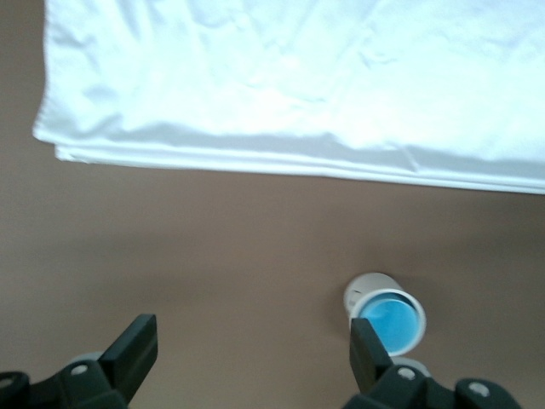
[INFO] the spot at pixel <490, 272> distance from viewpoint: 49 centimeters
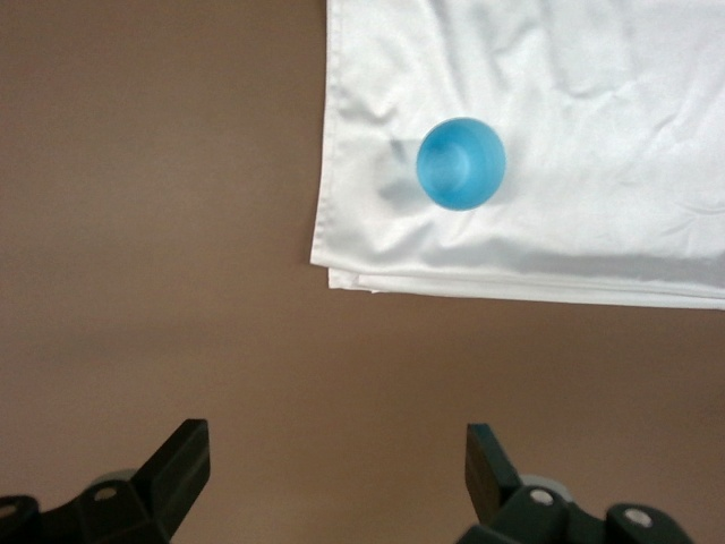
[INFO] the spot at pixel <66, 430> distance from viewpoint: 50 centimeters
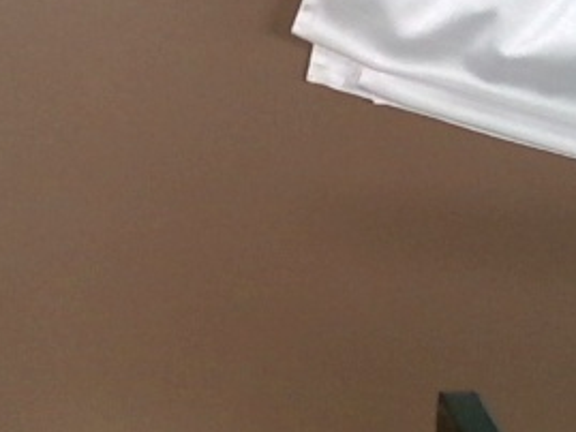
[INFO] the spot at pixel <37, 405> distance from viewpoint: 60 centimeters
